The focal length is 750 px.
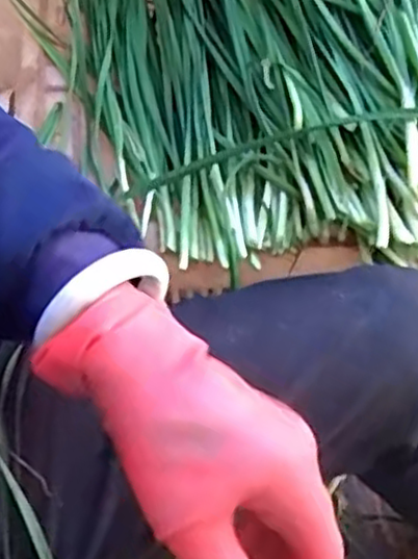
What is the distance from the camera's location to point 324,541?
0.291 metres

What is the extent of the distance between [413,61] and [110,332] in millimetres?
280

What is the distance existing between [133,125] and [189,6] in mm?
98

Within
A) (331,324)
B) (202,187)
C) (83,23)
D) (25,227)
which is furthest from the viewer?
(83,23)

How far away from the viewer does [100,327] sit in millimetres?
311

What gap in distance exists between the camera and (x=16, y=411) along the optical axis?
1.481 feet

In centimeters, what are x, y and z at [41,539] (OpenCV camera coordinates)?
(-9.6, 15.0, 43.7)

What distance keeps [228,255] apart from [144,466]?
0.234m

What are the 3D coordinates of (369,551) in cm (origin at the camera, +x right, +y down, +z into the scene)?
(16.3, 27.5, 75.1)

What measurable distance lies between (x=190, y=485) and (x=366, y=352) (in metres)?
0.185

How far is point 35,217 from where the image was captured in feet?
1.065

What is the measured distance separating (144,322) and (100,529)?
0.190 m

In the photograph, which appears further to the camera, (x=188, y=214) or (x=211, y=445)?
(x=188, y=214)

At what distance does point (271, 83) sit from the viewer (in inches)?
20.13

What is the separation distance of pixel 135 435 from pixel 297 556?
8.2 cm

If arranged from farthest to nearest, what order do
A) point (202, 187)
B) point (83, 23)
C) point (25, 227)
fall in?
point (83, 23), point (202, 187), point (25, 227)

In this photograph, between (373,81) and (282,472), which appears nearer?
(282,472)

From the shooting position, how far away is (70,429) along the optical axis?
0.449 m

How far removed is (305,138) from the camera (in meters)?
0.492

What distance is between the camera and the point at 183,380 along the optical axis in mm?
302

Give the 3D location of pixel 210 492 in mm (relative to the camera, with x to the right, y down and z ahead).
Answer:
(1, 81, 284)

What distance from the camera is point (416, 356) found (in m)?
0.443
